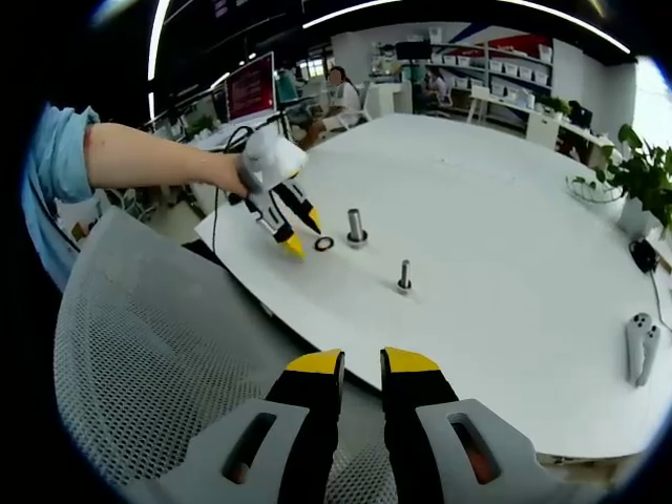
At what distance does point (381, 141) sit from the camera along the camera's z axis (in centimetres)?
74.8

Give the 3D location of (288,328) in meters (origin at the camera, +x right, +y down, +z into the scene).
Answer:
(-0.092, 0.111, 0.305)

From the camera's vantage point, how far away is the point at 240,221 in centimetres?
51.0

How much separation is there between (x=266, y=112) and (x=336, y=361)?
0.86m

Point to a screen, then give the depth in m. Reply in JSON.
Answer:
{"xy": [250, 92], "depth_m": 0.662}

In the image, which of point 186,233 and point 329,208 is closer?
point 329,208

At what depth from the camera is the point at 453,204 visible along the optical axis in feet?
1.42

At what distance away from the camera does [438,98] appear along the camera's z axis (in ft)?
11.50

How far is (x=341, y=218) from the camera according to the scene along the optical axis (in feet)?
1.45

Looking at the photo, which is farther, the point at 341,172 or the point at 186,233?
the point at 186,233

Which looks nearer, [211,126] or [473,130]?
[473,130]

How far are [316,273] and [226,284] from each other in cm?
17.7

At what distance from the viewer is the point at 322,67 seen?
10.661 ft

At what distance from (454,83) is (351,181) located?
4.64 metres

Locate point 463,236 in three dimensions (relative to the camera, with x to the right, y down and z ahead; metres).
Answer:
(0.202, -0.028, 0.362)

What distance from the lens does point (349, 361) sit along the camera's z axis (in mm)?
247

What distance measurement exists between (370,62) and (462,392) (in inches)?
199.11

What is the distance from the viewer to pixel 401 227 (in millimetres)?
401
